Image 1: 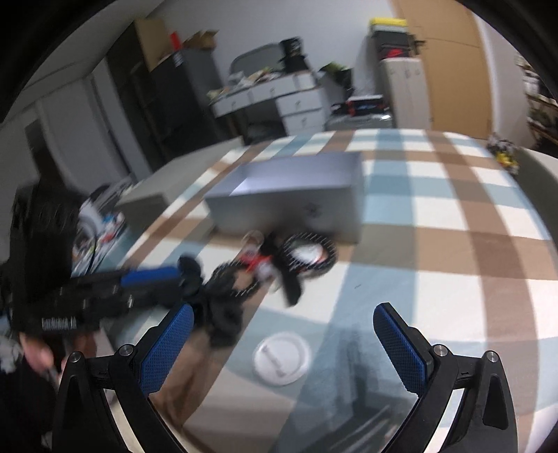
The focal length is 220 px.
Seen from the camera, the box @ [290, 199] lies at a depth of 20.2 cm.
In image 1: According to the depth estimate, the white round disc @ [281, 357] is 14.0 cm from the camera.
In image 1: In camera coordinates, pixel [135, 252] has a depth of 34.4 cm.
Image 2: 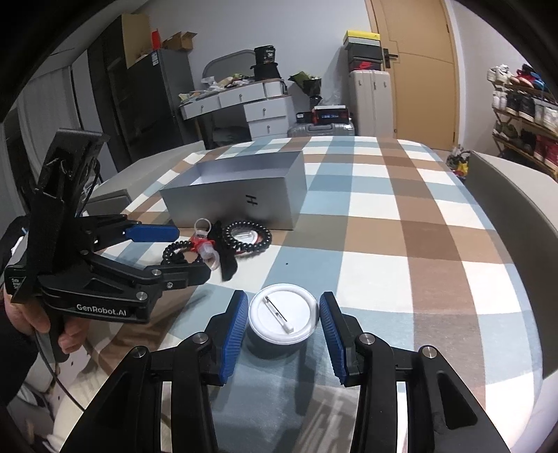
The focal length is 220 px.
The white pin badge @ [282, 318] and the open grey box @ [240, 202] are 15.7 cm apart.
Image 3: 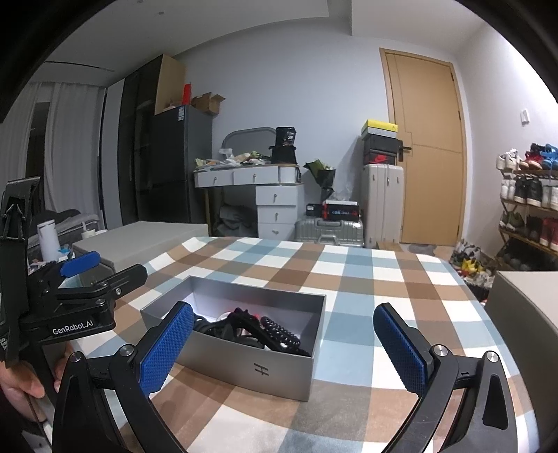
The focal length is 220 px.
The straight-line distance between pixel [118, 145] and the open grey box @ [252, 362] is 313.3 cm.
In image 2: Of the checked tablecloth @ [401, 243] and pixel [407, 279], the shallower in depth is pixel [407, 279].
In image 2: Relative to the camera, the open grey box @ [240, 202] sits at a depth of 23.6 cm.
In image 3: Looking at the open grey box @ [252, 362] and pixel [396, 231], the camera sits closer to the open grey box @ [252, 362].
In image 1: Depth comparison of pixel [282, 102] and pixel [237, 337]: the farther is pixel [282, 102].
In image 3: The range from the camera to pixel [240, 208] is 206.0 cm.
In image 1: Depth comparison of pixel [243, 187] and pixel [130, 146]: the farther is pixel [130, 146].
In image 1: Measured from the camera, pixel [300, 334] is 15.2 cm away.
